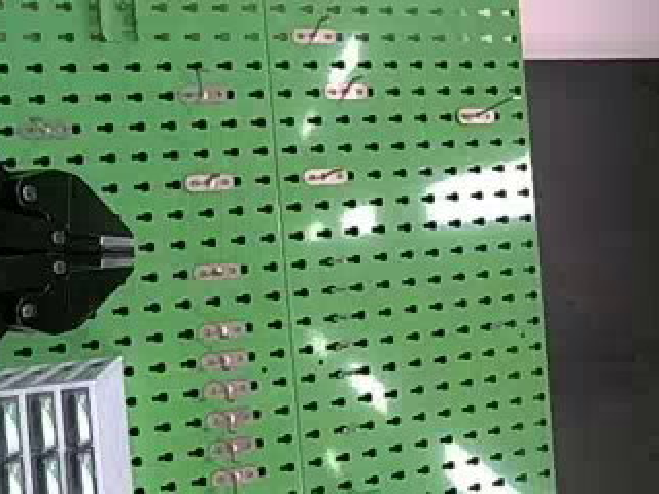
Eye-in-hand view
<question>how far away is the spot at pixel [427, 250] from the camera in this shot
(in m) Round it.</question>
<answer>0.84 metres.</answer>
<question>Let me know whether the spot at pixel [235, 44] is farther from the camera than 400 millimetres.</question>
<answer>Yes.</answer>
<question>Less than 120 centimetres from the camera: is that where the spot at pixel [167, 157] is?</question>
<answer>Yes.</answer>
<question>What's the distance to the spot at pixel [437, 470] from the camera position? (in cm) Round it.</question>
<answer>82 centimetres.</answer>
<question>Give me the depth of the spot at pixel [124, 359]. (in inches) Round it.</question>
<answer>28 inches.</answer>
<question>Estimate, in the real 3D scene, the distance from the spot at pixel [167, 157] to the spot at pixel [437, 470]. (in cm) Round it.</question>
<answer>74 centimetres.</answer>
